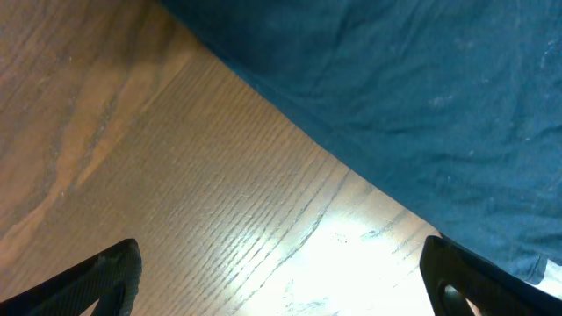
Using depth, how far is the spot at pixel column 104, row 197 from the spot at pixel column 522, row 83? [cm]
My estimate is 33.1 cm.
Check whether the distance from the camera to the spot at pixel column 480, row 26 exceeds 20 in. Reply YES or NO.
NO
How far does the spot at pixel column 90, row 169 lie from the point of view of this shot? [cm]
The camera is 21.1 cm from the spot at pixel column 90, row 169.
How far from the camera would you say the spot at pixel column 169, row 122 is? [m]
It's roughly 0.212 m from the lens.
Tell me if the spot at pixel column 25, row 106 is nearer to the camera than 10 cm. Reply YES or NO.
NO
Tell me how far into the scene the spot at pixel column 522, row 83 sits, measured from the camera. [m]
It's 0.216 m away.
